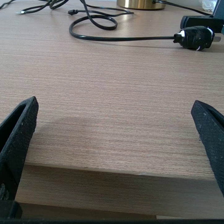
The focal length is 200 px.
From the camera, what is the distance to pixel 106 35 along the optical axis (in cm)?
27.7

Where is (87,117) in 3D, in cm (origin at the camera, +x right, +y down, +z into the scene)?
(-1.6, 0.4, 12.9)

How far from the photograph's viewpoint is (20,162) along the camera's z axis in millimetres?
85

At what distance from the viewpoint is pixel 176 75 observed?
18.9cm

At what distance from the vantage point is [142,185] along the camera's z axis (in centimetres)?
10.1

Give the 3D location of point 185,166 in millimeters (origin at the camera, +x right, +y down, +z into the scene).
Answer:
(37, 28, 104)

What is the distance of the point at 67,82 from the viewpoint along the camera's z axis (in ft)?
0.539

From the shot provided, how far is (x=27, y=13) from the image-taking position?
353 mm

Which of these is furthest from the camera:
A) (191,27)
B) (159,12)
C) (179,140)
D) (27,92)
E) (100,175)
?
(159,12)

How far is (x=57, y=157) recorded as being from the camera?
0.102 metres

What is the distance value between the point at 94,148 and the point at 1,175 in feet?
0.163

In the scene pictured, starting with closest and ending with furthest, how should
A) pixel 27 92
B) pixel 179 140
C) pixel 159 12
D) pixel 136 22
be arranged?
pixel 179 140, pixel 27 92, pixel 136 22, pixel 159 12

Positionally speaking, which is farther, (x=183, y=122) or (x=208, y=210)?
(x=183, y=122)

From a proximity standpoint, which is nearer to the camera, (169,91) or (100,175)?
(100,175)

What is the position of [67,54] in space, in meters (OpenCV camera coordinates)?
(-0.047, -0.061, 0.211)

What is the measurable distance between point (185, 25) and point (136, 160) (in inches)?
11.08

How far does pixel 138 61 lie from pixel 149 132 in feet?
0.360

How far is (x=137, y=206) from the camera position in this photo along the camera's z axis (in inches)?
4.36

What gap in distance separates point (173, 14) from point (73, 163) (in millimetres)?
403

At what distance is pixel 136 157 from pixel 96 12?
335 millimetres

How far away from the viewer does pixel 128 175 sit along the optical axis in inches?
3.84

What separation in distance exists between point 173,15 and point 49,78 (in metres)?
0.332

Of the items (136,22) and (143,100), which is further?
(136,22)
